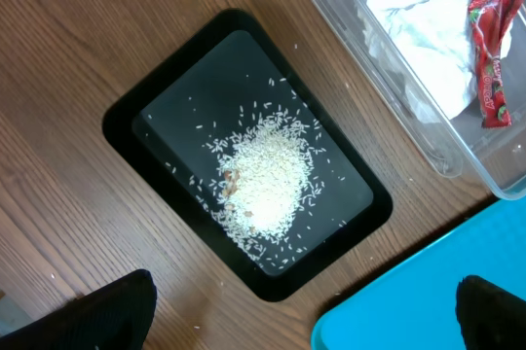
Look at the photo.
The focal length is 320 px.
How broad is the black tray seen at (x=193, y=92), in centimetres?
It's about 20.7 cm across.
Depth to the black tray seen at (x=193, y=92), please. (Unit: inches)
Looks like 13.5 in.
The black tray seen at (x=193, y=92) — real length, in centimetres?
Maybe 29.6 cm.
